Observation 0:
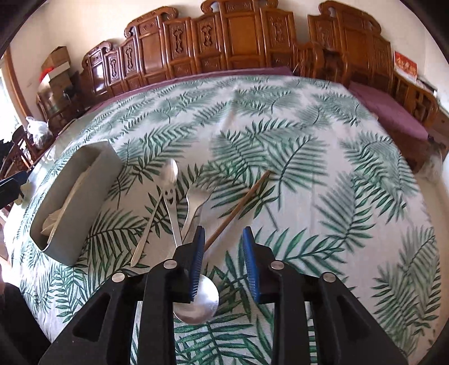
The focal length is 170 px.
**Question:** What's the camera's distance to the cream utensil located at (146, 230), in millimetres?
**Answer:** 182

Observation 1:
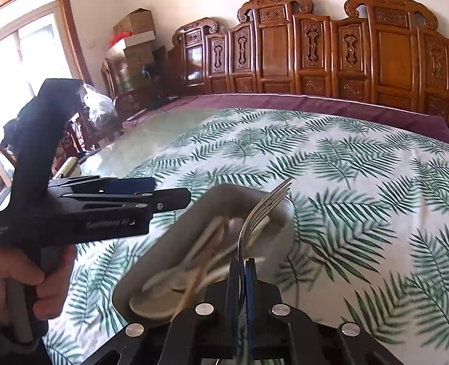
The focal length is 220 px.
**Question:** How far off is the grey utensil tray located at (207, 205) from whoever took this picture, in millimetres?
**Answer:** 298

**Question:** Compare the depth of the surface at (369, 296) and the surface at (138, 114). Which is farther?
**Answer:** surface at (138, 114)

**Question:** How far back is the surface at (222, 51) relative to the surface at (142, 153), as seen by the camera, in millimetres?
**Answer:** 796

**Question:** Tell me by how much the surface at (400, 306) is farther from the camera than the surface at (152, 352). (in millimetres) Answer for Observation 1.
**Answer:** 90

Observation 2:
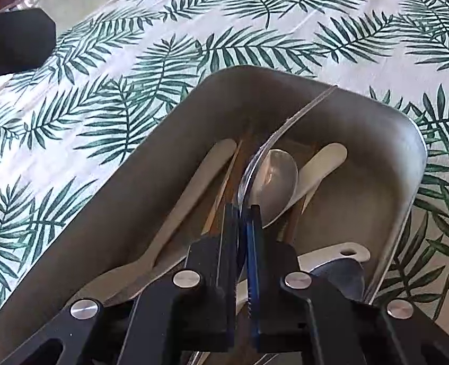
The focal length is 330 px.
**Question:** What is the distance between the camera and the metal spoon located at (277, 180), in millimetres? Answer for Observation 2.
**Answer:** 157

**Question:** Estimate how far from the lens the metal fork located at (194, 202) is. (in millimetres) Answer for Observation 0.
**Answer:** 188

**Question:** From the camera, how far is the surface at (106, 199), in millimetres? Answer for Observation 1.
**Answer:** 132

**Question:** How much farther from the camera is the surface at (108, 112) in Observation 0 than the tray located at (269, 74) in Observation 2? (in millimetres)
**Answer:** 360

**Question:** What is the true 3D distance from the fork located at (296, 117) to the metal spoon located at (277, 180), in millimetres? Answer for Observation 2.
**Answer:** 36

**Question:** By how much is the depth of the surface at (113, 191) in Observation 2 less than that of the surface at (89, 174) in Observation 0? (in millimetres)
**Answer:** 39

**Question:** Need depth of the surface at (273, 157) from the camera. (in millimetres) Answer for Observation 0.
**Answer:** 224

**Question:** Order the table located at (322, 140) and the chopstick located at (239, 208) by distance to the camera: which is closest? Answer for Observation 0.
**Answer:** chopstick

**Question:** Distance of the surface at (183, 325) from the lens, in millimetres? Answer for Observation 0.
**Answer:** 115

